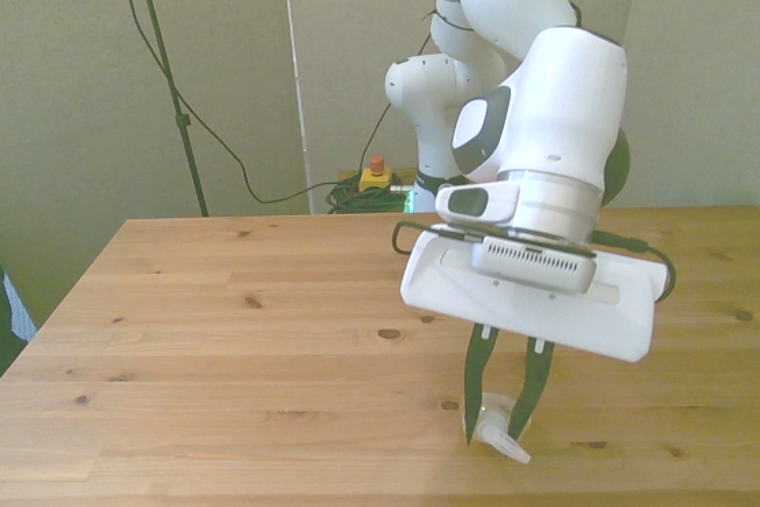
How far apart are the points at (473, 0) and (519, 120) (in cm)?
25.1
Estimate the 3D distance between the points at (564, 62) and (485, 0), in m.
0.230
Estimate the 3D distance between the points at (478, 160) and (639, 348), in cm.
20.4
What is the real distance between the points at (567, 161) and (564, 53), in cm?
8.4
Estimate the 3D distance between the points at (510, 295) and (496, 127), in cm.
14.4
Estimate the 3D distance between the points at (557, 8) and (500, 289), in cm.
34.6
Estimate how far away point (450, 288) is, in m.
0.448
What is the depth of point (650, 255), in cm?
41.5
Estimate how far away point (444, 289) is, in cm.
45.0
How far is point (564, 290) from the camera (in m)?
0.422
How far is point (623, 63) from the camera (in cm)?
41.4
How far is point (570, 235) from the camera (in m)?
0.406
